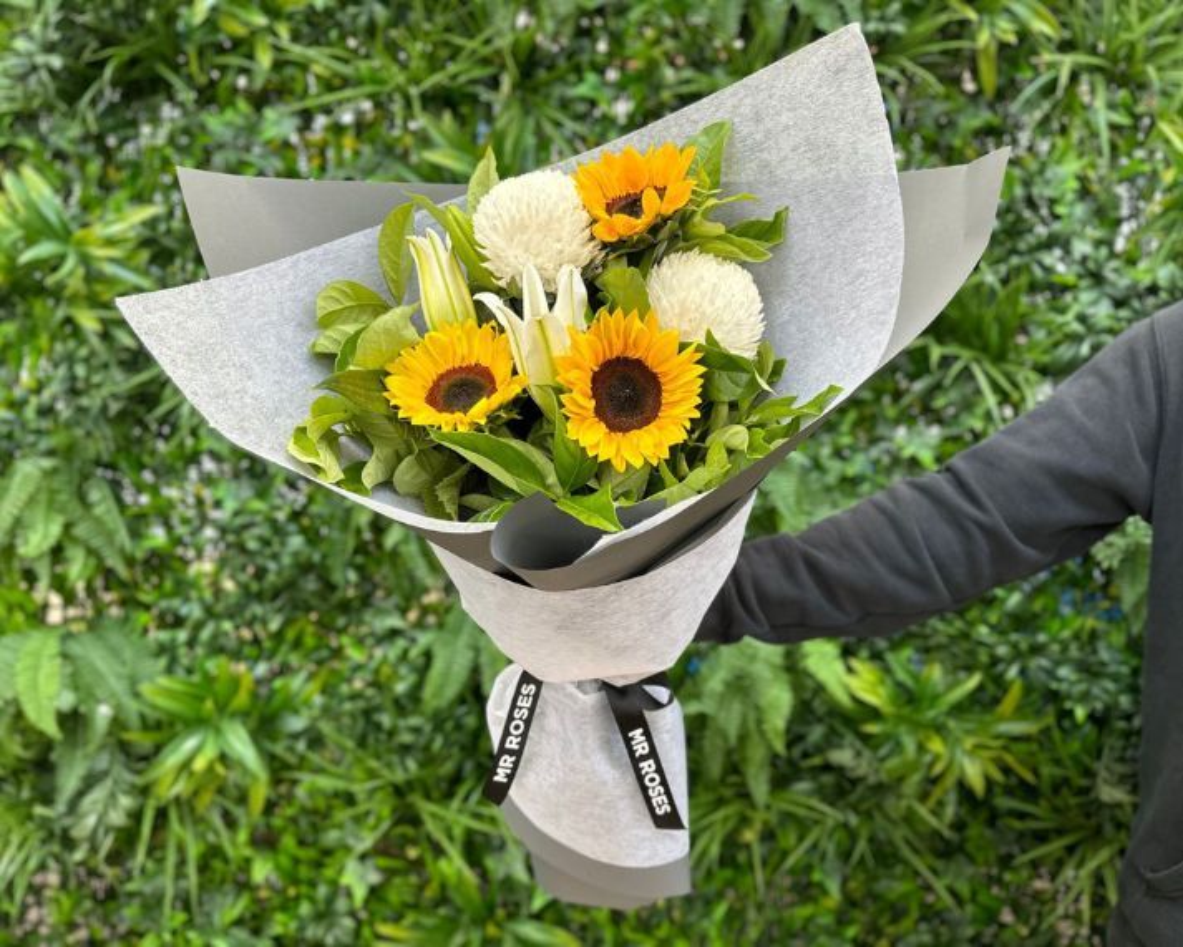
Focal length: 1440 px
What size is the ribbon tag located at x=644, y=748 along its longest edge? No need to be exact. Tell me briefly. About 11 centimetres, I think.
is the ribbon tag located at x=644, y=748 thinner than 1 centimetre across
Yes or no? No
Give me the depth of the paper cone wrap located at x=604, y=612. No need to be exact. Tell me briefly. The paper cone wrap located at x=604, y=612 sits about 93 centimetres away.
